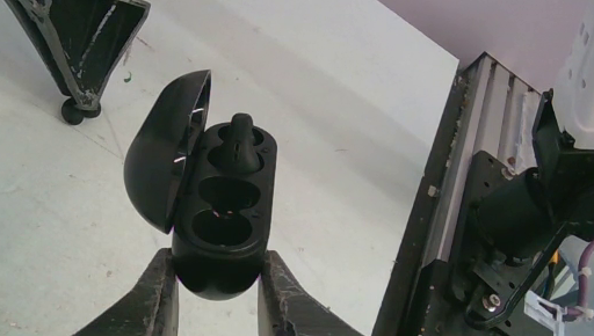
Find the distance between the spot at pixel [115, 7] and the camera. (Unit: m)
Its depth is about 0.286 metres.
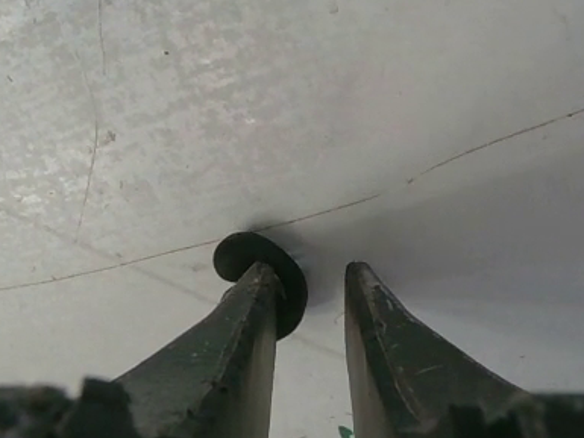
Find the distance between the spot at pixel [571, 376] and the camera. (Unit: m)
Its depth is about 0.144 metres.
